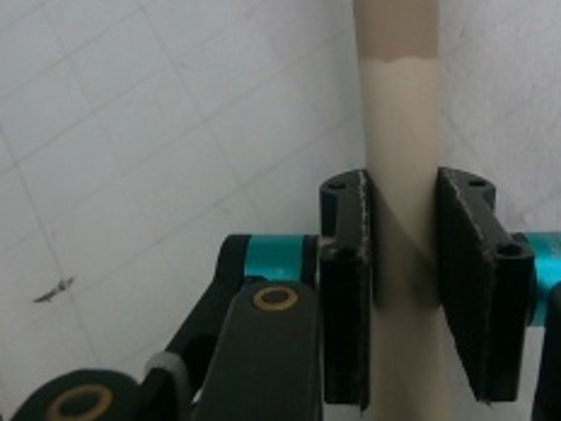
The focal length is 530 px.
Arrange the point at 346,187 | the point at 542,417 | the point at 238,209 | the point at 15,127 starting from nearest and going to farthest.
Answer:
the point at 542,417, the point at 346,187, the point at 238,209, the point at 15,127

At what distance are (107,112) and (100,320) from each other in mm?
51

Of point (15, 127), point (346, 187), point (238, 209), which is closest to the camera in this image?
point (346, 187)

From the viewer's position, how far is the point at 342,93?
0.12m

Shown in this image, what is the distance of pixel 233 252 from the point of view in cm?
8.5

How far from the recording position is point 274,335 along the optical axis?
0.203 feet

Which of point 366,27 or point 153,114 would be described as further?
point 153,114

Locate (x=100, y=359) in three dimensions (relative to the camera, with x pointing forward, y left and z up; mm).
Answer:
(125, 40, -33)

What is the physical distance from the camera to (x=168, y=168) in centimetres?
13.0

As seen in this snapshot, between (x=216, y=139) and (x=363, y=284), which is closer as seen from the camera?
(x=363, y=284)

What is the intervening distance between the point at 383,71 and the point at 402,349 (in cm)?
4.9

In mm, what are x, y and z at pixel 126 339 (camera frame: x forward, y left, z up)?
(124, 34, -29)

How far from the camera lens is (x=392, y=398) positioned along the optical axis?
87 millimetres

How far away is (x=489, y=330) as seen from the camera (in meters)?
0.07

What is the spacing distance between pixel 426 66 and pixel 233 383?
0.07 m

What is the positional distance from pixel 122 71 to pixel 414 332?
10.0cm

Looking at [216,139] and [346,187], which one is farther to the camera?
[216,139]

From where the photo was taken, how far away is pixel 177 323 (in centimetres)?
12.1

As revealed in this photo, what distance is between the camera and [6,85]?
149 millimetres

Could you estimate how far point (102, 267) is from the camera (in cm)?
13.0

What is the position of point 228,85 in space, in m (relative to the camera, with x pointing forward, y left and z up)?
(0.131, 0.012, 0.031)

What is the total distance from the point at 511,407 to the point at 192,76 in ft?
0.34
